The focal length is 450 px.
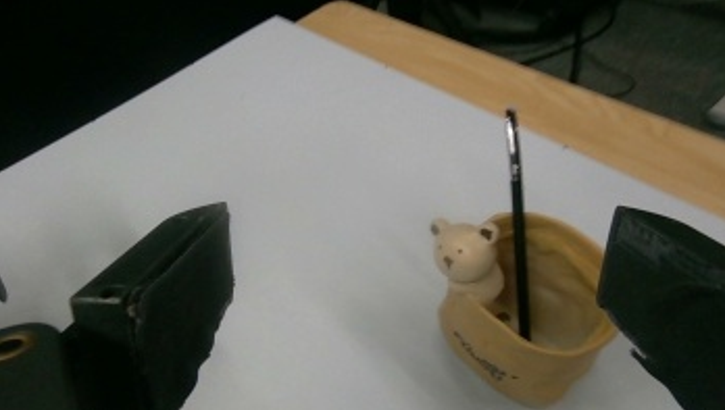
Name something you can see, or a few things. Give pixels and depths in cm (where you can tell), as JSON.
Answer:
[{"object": "bear", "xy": [465, 257], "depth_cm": 18.9}, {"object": "pot", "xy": [528, 338]}, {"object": "thin black pen", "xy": [517, 229], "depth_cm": 20.9}]

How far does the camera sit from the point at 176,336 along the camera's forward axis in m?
0.071

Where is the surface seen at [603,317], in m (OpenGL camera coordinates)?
(0.109, -0.051, -0.202)

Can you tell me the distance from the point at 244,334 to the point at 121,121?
303 millimetres

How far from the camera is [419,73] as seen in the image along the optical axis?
0.478m

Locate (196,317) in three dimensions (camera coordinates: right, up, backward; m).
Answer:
(-0.028, -0.019, -0.077)

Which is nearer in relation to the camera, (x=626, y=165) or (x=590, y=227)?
(x=590, y=227)

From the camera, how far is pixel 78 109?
96.6 cm

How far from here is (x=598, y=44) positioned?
4.796 feet

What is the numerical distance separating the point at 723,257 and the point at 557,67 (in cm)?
152.7

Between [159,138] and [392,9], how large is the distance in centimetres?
126.8

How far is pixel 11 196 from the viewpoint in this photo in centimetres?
42.3

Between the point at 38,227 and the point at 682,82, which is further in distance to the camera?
the point at 682,82

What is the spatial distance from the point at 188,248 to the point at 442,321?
0.200 metres

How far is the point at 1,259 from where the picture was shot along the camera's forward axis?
0.375m

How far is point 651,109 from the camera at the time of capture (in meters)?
1.239

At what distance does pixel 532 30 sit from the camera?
152.1 centimetres

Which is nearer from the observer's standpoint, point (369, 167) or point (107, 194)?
point (369, 167)
